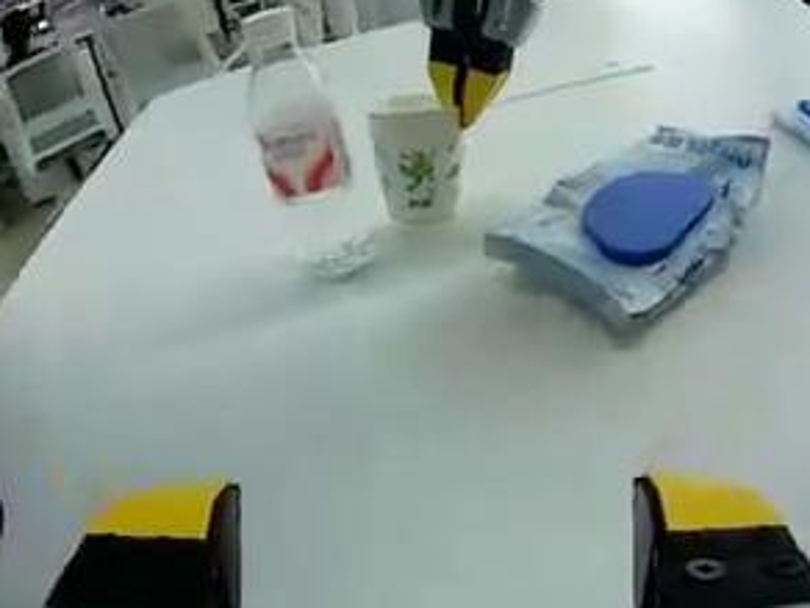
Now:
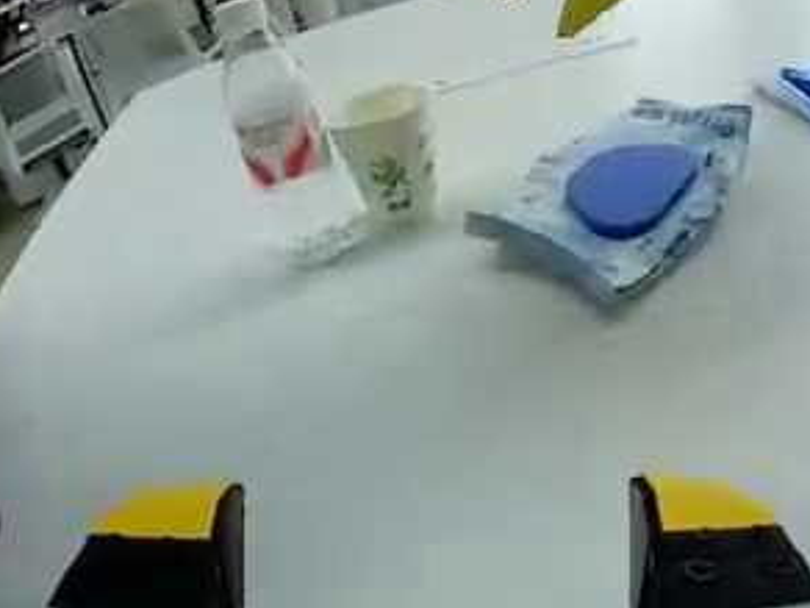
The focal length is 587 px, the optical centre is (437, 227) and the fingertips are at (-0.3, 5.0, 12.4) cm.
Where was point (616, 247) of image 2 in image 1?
[631, 273]
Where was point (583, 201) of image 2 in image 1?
[600, 226]
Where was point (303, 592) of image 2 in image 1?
[309, 599]
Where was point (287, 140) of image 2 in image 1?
[309, 155]
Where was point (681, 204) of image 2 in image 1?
[696, 233]
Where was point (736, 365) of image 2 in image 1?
[745, 392]
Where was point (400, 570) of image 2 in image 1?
[406, 580]
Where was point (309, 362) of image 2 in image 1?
[323, 373]
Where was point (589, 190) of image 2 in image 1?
[605, 215]
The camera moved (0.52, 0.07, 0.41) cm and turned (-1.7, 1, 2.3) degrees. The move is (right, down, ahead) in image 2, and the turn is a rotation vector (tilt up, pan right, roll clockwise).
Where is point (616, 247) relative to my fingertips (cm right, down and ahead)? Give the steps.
In image 1: (631, 273)
Lens distortion: small
With the camera's turn undone = (631, 273) rotated by (1.7, -1, -2.3) degrees = (621, 248)
Parallax in x = 621 − 616 = 5 px, too small to triangulate
Estimated depth ≈ 31.9 cm
Right of the camera ≈ 10.0 cm
Down from the camera ≈ 1.1 cm
From the fingertips = (right, down, depth) − fingertips = (10.0, 1.1, 31.9) − (-0.3, 5.0, 12.4) = (10.3, -3.9, 19.5) cm
If I closed now, would that point be between the fingertips? no
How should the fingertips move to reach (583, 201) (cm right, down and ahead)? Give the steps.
In image 1: (600, 226)
Lens distortion: small
With the camera's turn undone = (600, 226) rotated by (1.7, -1, -2.3) degrees = (589, 202)
Parallax in x = 589 − 583 = 6 px, too small to triangulate
Estimated depth ≈ 35.1 cm
Right of the camera ≈ 8.9 cm
Down from the camera ≈ -1.6 cm
From the fingertips = (right, down, depth) − fingertips = (8.9, -1.6, 35.1) − (-0.3, 5.0, 12.4) = (9.2, -6.6, 22.7) cm
If I closed now, would that point be between the fingertips? no
